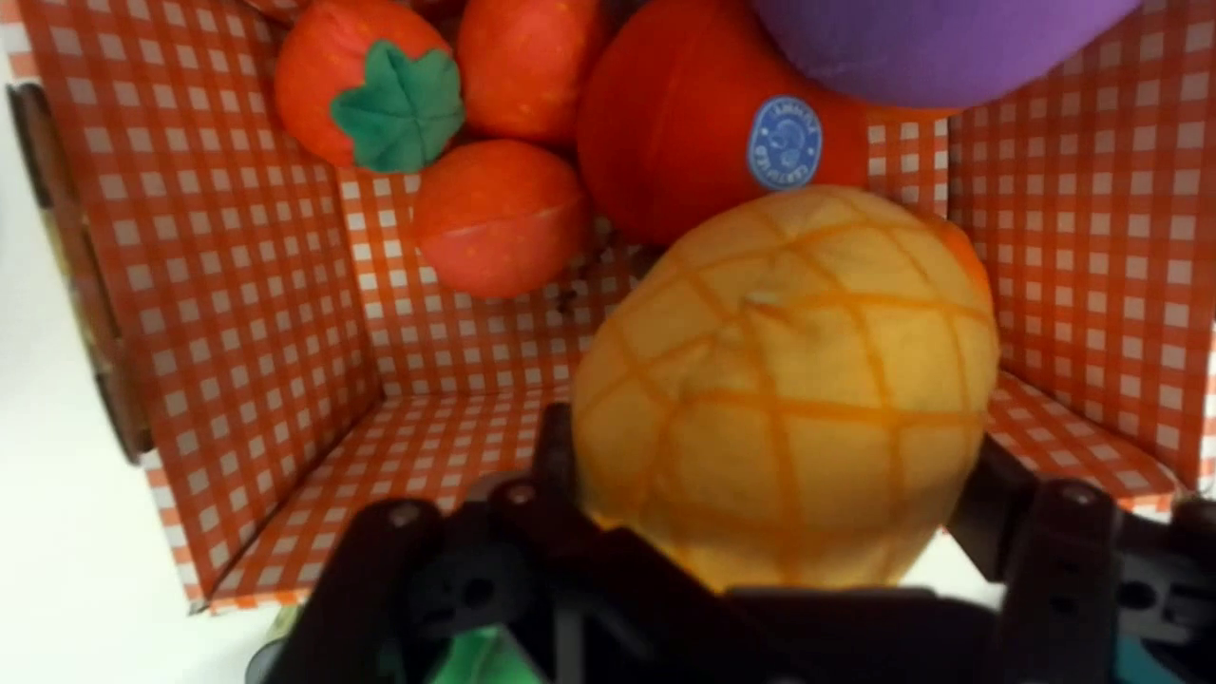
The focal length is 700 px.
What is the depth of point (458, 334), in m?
0.257
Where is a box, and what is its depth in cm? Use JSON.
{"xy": [318, 386], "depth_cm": 22.6}
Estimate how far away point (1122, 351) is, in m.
0.187
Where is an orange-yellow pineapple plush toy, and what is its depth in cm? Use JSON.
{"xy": [787, 378], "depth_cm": 11.7}
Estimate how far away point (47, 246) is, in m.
0.256
